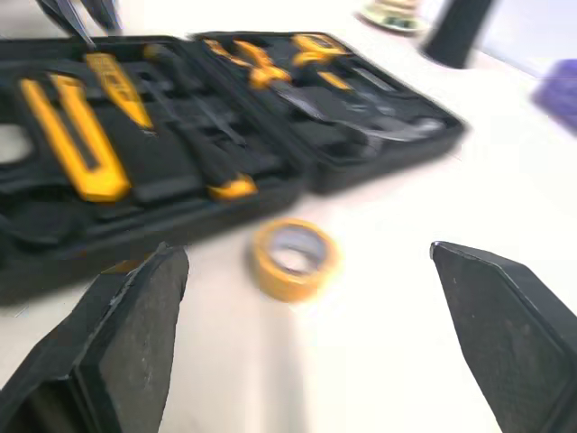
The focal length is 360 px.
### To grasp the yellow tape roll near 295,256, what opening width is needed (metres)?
0.046

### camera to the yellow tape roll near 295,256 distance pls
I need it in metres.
0.205

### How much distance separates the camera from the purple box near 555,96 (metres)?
0.484

